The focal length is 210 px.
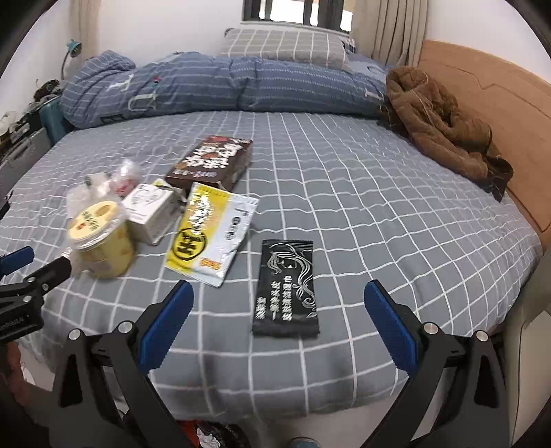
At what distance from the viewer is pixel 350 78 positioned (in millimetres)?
691

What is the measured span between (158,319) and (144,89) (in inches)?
36.08

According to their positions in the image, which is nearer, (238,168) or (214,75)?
(238,168)

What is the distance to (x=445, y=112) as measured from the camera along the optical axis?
593 mm

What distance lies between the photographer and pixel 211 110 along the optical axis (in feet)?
2.296

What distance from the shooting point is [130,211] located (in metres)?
0.220

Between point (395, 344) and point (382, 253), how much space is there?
20.9 cm

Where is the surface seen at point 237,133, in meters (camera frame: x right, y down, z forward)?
(-0.118, -0.251, 0.538)

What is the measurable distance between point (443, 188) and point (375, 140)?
11.26 inches

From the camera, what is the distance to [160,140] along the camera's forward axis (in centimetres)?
48.7

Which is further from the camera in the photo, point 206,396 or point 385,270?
point 385,270

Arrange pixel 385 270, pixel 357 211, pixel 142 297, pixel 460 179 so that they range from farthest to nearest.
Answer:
1. pixel 460 179
2. pixel 357 211
3. pixel 385 270
4. pixel 142 297

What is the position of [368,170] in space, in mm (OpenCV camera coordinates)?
(186, -116, 413)

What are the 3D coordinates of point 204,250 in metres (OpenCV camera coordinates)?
(-0.083, 0.028, 0.220)

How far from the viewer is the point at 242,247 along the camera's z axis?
242mm

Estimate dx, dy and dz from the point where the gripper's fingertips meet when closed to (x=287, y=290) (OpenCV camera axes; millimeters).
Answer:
(6, 29, 76)

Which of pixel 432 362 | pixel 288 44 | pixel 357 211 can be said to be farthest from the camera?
pixel 288 44

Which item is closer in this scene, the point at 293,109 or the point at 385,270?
the point at 385,270

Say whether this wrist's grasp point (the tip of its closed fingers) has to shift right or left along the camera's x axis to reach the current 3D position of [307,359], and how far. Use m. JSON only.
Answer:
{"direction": "right", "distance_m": 0.023}

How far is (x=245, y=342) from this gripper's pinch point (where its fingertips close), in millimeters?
81

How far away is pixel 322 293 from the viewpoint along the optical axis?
0.211 meters

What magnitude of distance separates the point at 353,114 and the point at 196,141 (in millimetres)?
687

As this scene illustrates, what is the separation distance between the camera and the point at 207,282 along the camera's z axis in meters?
0.199

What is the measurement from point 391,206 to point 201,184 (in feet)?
0.986

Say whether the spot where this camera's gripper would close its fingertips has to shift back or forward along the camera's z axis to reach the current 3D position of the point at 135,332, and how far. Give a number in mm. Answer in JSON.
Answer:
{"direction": "back", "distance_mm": 70}

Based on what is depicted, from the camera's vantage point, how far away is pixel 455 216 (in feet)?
1.044

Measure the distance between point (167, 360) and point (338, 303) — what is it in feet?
0.572
